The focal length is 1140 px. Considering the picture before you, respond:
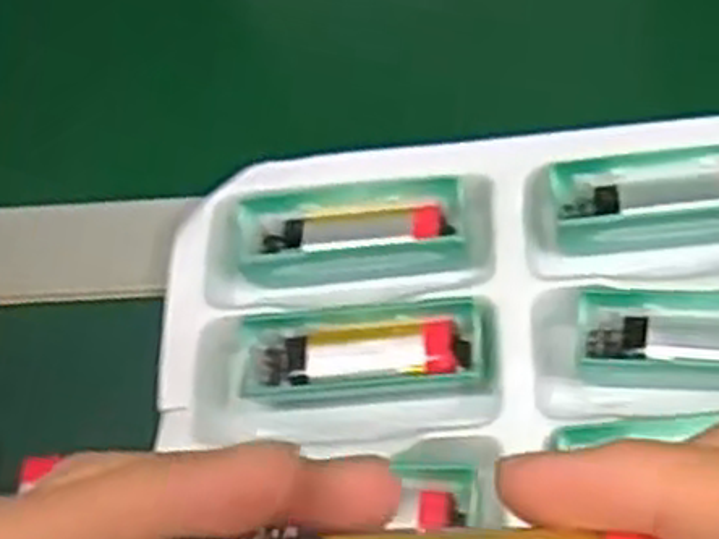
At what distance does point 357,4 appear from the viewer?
1.109 meters

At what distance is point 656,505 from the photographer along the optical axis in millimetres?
152

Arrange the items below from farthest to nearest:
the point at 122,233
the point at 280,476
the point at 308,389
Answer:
the point at 122,233, the point at 308,389, the point at 280,476

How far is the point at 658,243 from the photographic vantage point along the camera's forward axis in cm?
38.1

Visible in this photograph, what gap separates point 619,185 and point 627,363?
0.066 meters

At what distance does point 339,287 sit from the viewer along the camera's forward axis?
40.5cm

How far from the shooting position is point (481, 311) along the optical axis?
37.5cm

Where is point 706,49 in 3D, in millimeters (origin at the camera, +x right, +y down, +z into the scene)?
(364, -232, 1167)

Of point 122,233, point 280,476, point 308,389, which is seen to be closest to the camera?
point 280,476

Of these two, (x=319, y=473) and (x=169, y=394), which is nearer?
(x=319, y=473)

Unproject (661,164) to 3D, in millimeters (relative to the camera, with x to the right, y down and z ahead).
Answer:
(105, -37, 388)

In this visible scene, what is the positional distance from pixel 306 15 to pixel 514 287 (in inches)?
30.68

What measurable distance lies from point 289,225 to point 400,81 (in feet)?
2.511

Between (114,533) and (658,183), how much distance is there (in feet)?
0.894

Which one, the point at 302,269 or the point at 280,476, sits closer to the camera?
the point at 280,476

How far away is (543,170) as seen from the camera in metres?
0.396

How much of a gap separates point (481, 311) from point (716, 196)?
0.090 meters

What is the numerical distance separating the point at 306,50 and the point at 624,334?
805mm

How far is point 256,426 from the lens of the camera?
39.0 centimetres

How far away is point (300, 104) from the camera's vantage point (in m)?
1.147

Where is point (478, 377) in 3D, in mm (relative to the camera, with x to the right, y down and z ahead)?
(39, 35, 368)

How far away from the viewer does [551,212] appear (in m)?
0.395

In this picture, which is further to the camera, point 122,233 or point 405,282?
point 122,233
